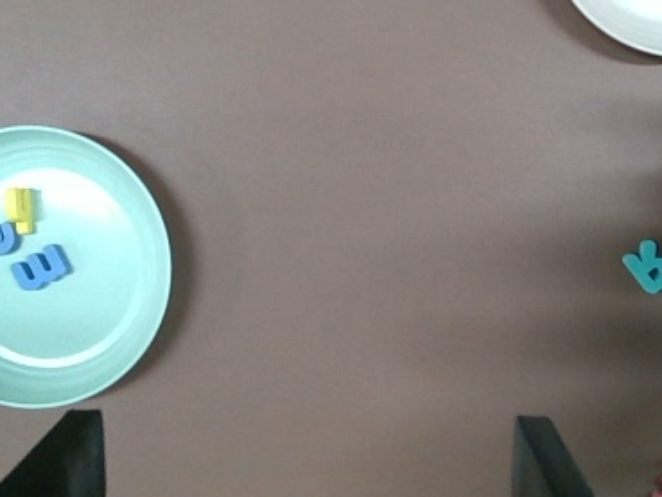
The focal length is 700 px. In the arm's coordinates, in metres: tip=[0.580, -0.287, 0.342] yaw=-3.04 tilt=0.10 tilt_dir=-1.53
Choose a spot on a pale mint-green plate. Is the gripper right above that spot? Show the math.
Pale mint-green plate: pixel (51, 345)
Spot straight below the gripper: (338, 278)
Error right in the picture ≈ -0.211 m
Error up in the picture ≈ -0.045 m
Picture right, in the arm's axes = (cos(yaw), sin(yaw)) = (cos(-3.04), sin(-3.04)) = (-0.995, -0.101)
Picture up, in the arm's axes = (-sin(yaw), cos(yaw)) = (0.101, -0.995)
Move = error right × picture right + error up × picture up = -0.211 × (-0.995, -0.101) + (-0.045) × (0.101, -0.995) = (0.205, 0.066) m
Target = tip + move = (0.580, -0.287) + (0.205, 0.066) = (0.785, -0.221) m
Distance to move = √(0.205² + 0.066²) = 0.215 m
Lined up (within 0.02 m)? 0.215 ≥ 0.02, so no
